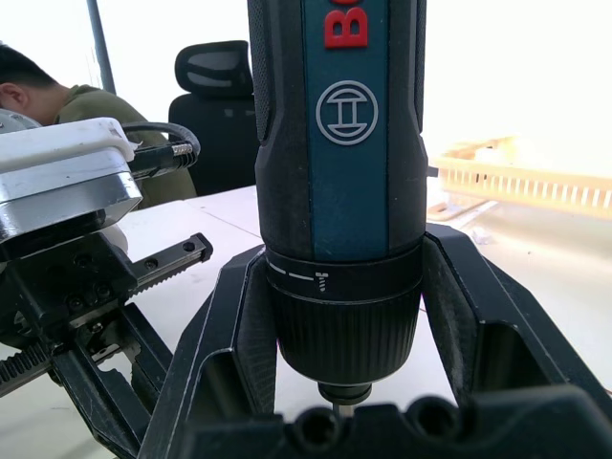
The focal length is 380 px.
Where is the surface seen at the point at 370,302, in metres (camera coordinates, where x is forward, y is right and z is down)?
(0.077, 0.013, 0.015)

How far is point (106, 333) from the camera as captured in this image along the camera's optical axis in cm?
14.3

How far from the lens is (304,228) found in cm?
7.4

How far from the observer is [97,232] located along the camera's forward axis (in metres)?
0.135

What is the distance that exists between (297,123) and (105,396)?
10.9 cm

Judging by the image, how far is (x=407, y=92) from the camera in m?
0.069

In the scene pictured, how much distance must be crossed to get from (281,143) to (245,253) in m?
0.032

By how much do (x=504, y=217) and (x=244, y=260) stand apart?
47.1 centimetres

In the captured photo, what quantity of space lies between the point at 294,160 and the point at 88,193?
0.062 m

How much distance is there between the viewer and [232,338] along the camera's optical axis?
63 mm

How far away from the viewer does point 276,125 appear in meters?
0.072

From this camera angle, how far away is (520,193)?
0.386 meters

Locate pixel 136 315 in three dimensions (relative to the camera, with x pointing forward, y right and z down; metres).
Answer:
(0.148, -0.066, 0.034)

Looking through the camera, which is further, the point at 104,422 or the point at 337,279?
the point at 104,422

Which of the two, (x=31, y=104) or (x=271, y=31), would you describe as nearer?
(x=271, y=31)

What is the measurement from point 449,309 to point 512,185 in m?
0.379

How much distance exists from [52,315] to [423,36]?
13.3 centimetres

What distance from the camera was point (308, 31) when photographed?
0.066 m

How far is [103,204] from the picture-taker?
10.2 cm

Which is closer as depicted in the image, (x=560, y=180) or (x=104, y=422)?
(x=104, y=422)

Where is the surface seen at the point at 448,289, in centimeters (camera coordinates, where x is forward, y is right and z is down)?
(7.0, 2.7, 1.1)

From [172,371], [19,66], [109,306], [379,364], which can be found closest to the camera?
[172,371]

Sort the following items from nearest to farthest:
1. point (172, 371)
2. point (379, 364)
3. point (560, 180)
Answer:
point (172, 371), point (379, 364), point (560, 180)
